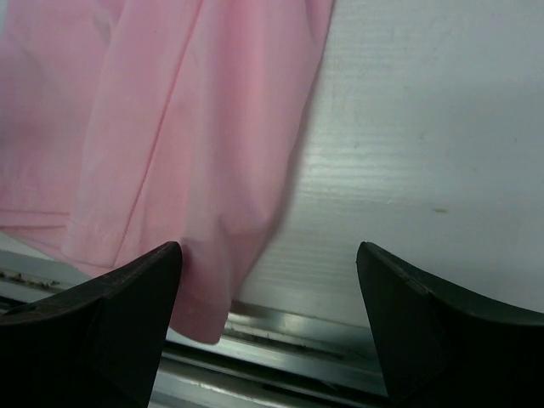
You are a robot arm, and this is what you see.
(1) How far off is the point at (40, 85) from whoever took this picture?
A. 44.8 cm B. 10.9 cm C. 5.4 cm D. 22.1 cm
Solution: D
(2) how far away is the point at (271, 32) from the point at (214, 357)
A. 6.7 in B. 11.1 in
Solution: A
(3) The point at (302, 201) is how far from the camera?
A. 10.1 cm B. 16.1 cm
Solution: B
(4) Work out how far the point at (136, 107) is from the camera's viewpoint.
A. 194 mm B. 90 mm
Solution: A
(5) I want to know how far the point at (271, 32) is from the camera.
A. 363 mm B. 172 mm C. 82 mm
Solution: B
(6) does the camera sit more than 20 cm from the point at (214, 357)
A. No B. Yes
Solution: A
